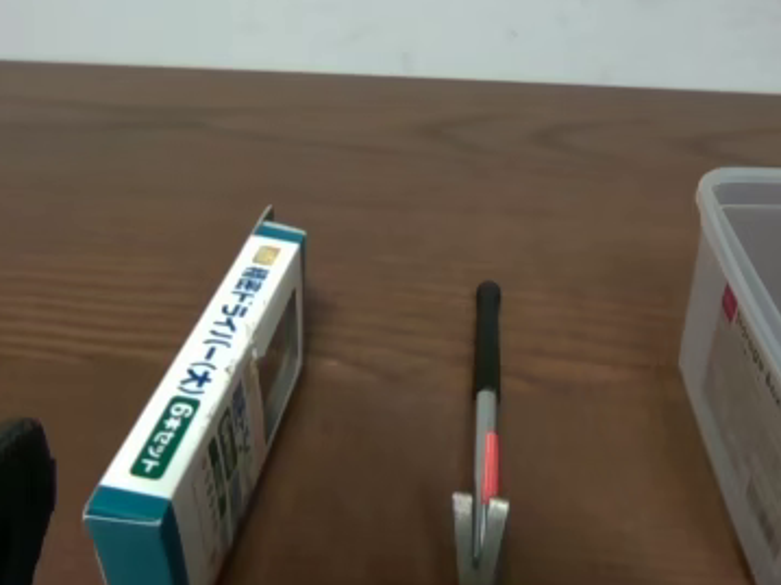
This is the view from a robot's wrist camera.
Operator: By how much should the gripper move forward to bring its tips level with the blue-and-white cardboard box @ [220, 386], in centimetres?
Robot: 10.3
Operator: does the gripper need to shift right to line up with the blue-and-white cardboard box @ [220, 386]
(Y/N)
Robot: N
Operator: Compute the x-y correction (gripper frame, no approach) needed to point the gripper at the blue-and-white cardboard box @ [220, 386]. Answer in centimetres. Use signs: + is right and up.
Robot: (-7.1, -7.8)
